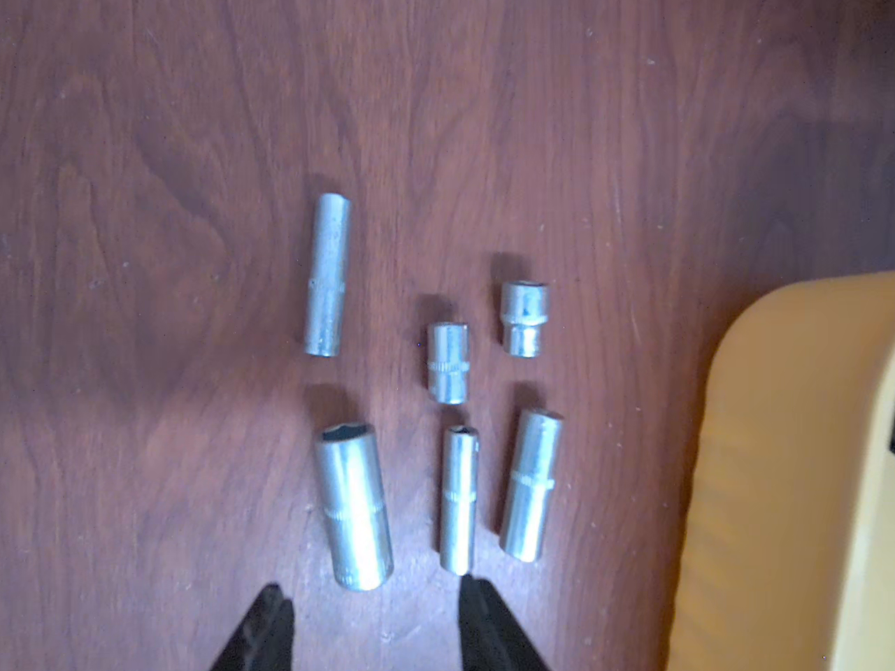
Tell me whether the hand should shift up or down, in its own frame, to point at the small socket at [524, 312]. Go up.
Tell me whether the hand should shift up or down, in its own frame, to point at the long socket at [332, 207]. Go up.
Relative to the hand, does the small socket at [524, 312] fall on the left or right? The small socket at [524, 312]? right.
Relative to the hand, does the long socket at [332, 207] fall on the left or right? The long socket at [332, 207]? left.
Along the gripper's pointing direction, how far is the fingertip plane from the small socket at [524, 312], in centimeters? Roughly 7.9 cm ahead of the tips.
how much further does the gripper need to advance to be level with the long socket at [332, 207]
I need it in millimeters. Estimated 84 mm.
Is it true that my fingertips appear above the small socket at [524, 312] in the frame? No.
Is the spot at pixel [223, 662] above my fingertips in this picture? No.
